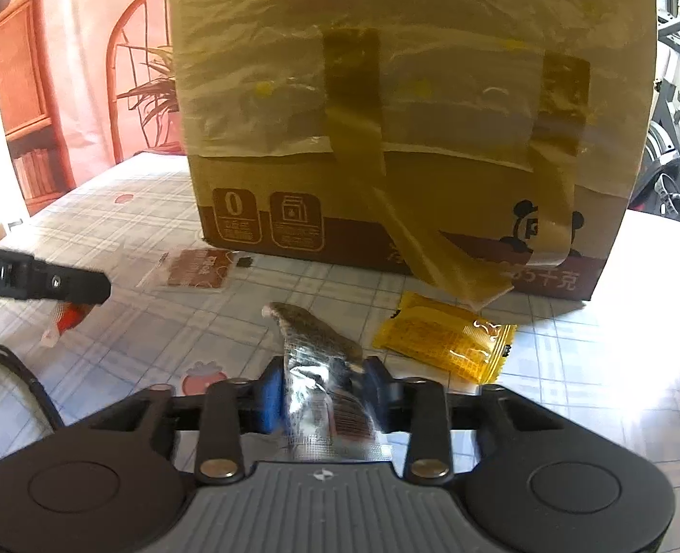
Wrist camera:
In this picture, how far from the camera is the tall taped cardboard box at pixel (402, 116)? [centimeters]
It's about 17.0 cm away.
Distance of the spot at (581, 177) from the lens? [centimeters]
16.0 cm, roughly.
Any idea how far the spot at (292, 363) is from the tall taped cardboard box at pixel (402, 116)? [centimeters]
13.1 cm or so.
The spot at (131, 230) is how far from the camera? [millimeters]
About 295 mm from the camera.
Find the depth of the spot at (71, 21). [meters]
Around 0.377 m.
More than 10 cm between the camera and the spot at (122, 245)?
yes
